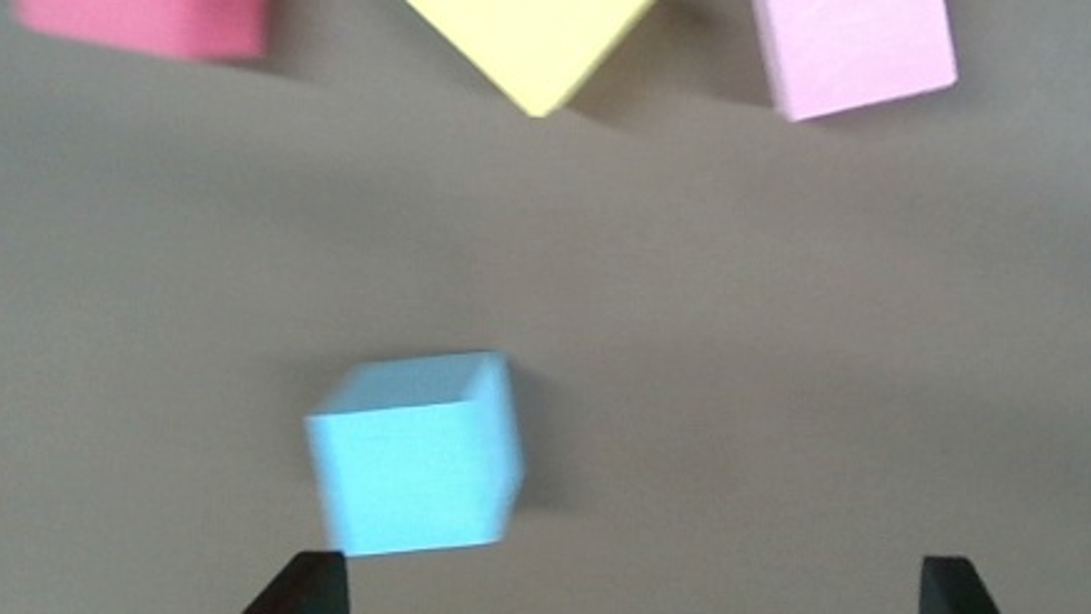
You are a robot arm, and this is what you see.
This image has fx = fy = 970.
The actual distance between the blue block @ (413, 440) and the pink block @ (850, 3) is close to 22.9 cm.
Side to side, the width of the blue block @ (413, 440) is about 8.5 cm.
From the viewpoint of this photo, the blue block @ (413, 440) is 36.9 cm away.
